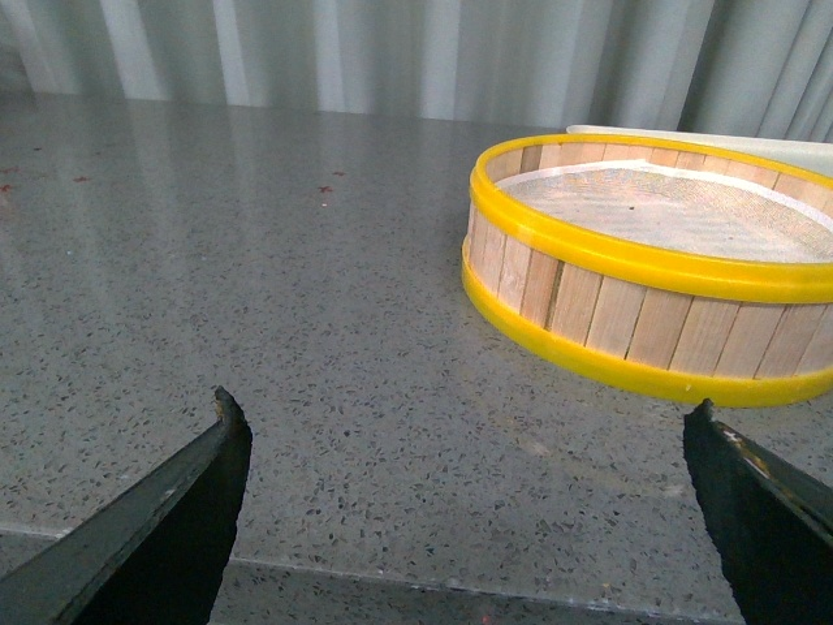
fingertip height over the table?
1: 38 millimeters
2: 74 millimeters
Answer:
2: 74 millimeters
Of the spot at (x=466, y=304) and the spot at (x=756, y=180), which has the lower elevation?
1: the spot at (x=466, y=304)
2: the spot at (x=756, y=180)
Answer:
1: the spot at (x=466, y=304)
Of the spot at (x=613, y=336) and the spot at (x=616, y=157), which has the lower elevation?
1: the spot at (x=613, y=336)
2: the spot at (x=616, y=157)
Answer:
1: the spot at (x=613, y=336)
